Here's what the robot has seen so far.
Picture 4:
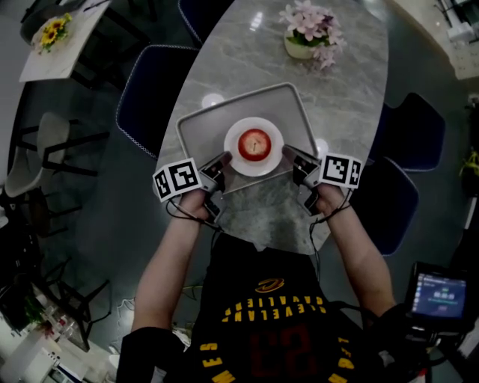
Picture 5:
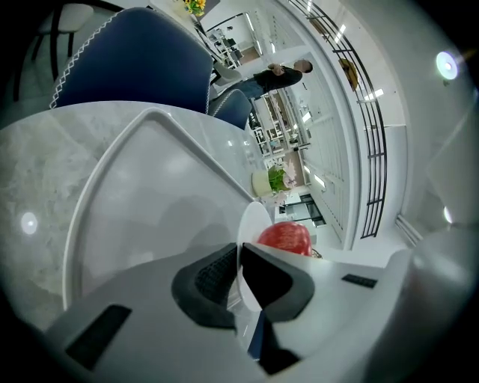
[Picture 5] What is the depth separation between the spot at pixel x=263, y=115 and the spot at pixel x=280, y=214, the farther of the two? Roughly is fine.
3.0 m

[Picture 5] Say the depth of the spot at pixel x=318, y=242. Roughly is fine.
3.3 m

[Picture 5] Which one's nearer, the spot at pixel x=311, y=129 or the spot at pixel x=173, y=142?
the spot at pixel x=173, y=142

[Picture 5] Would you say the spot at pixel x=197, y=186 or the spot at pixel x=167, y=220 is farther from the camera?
the spot at pixel x=197, y=186

